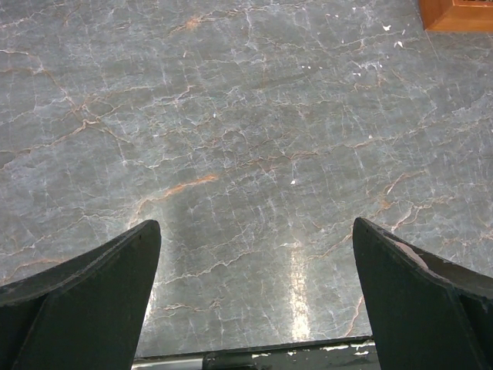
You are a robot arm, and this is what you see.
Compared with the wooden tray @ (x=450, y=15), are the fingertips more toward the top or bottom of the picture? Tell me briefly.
The fingertips are closer to the bottom edge than the wooden tray @ (x=450, y=15).
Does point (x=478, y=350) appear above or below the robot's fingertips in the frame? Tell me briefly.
Point (x=478, y=350) appears below the robot's fingertips in the frame.
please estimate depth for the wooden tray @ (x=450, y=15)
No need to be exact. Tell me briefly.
The distance from the camera to the wooden tray @ (x=450, y=15) is 383 mm.
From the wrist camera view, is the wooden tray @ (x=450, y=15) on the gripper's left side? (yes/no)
no
